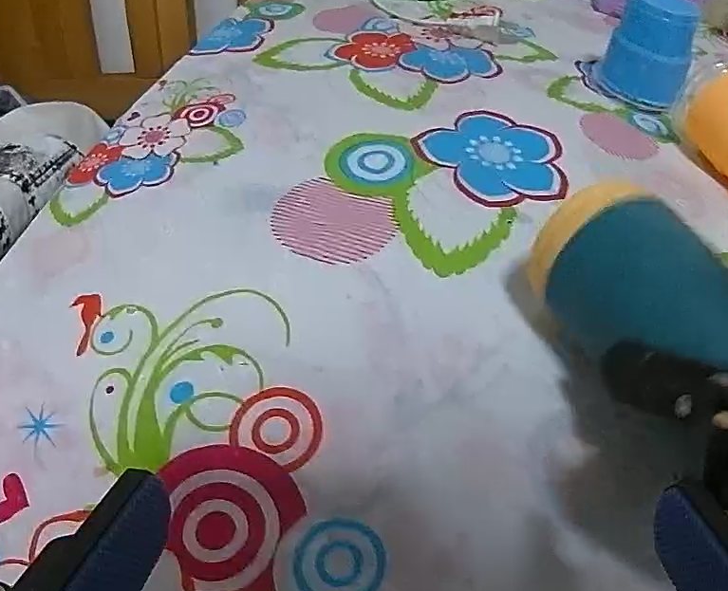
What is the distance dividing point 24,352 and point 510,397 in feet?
0.610

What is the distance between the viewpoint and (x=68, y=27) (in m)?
0.690

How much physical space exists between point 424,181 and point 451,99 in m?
0.098

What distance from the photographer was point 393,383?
202 mm

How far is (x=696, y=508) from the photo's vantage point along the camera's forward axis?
90 millimetres

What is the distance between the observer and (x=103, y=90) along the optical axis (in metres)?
0.759

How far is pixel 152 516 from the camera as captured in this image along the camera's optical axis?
0.103 m

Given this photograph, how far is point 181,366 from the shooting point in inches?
7.96

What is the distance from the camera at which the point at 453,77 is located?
374mm

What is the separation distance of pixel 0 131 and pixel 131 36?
0.270 m

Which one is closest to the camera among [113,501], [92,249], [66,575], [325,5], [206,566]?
[66,575]

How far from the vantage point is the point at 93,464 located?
0.172 metres

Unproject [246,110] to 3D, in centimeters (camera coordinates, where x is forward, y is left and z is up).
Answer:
(32.9, 7.1, 10.9)

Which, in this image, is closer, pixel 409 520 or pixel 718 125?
pixel 409 520

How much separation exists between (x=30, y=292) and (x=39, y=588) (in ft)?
0.607

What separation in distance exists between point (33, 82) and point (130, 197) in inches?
27.14

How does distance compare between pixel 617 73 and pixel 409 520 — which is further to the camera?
pixel 617 73

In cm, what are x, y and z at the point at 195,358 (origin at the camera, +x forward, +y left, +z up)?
(20.5, 6.1, -2.2)

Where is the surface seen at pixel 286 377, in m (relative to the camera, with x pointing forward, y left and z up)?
(0.202, 0.027, -0.028)

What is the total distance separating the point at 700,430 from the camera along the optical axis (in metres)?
0.128

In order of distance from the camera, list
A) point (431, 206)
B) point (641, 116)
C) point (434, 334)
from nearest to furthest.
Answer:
point (434, 334), point (431, 206), point (641, 116)

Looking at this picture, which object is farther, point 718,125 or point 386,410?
point 718,125

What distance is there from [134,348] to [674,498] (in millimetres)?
183
